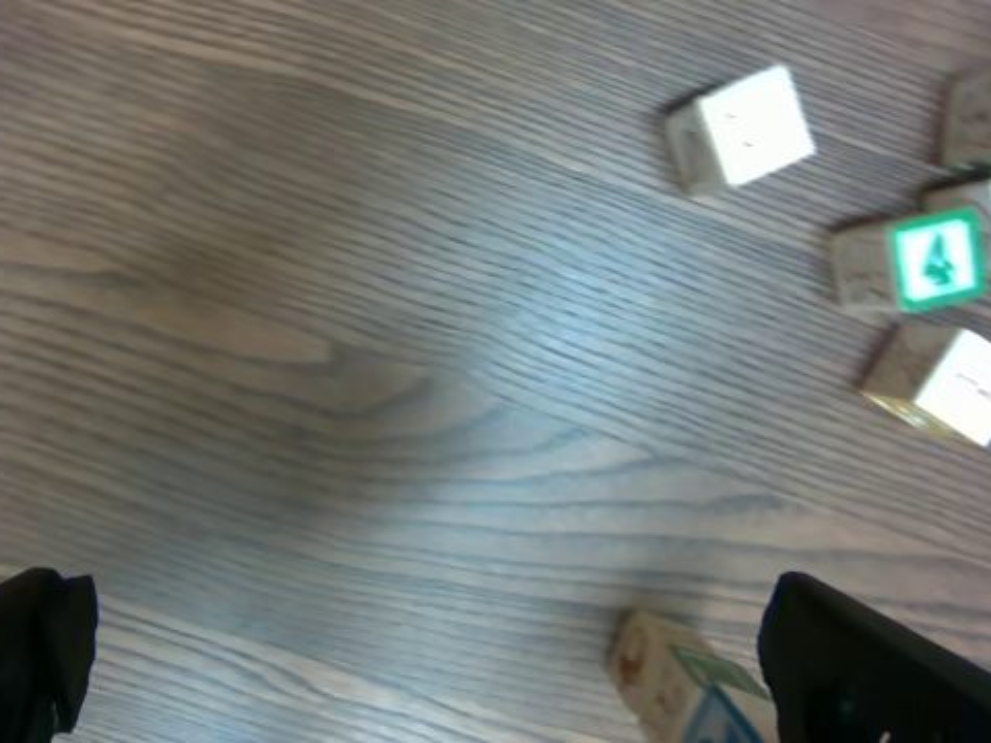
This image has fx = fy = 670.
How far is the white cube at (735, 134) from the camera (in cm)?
21.9
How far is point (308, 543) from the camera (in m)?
0.26
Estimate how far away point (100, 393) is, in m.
0.25
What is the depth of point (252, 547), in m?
0.26
